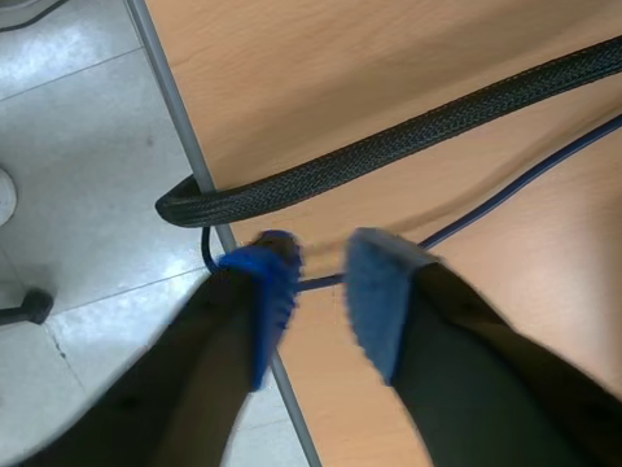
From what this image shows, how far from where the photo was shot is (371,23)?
0.762 ft

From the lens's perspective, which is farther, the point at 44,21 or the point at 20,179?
the point at 20,179

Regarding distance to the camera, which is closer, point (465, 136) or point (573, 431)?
point (573, 431)

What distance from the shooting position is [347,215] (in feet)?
0.869

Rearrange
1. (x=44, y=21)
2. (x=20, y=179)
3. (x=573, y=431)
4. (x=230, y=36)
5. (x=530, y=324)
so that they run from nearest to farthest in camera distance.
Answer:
1. (x=573, y=431)
2. (x=230, y=36)
3. (x=530, y=324)
4. (x=44, y=21)
5. (x=20, y=179)

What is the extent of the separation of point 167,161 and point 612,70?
85.0 cm

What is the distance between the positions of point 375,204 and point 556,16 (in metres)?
0.118

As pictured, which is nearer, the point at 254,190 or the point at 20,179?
the point at 254,190

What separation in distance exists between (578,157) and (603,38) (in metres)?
0.056

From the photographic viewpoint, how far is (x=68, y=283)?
1055 mm

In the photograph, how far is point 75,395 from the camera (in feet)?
3.844

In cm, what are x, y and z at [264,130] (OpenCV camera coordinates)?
(-2.3, -5.0, 24.8)

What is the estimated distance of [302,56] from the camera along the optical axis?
236mm

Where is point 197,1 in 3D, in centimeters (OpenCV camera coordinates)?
(-5.1, -10.4, 22.5)

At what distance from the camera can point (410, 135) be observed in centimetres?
22.1

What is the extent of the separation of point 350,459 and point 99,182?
818 millimetres

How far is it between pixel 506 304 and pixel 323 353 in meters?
0.105

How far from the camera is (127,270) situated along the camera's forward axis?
3.447 feet

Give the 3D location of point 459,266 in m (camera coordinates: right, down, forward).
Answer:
(0.079, 0.018, 0.279)

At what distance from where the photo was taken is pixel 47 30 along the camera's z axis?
0.862m

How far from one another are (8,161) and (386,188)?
0.936m

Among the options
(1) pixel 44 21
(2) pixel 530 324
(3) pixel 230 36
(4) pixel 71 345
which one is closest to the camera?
(3) pixel 230 36

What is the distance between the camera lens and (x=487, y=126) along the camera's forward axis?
252 mm
